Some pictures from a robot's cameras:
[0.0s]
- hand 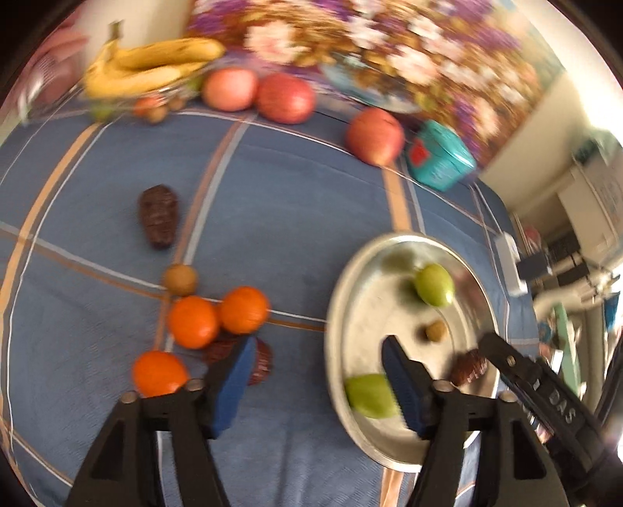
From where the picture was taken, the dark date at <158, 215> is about 156mm away.
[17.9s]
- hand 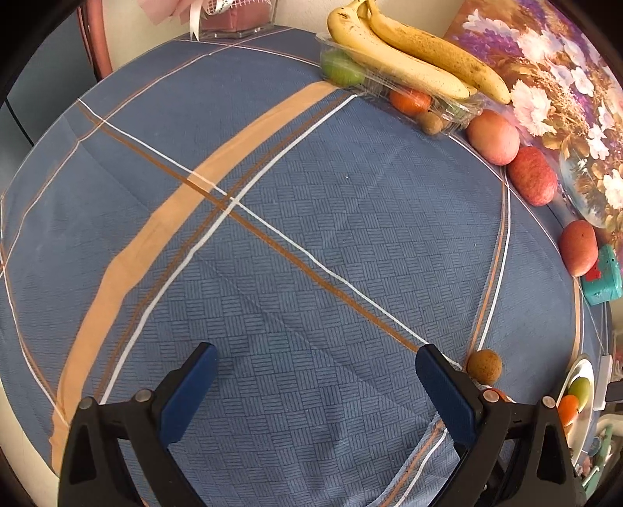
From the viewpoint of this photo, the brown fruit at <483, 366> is 119mm away.
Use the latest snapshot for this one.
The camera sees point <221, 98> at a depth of 170mm.
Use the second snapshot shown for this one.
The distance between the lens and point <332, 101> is 187mm.
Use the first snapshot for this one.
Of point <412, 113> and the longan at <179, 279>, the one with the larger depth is point <412, 113>.
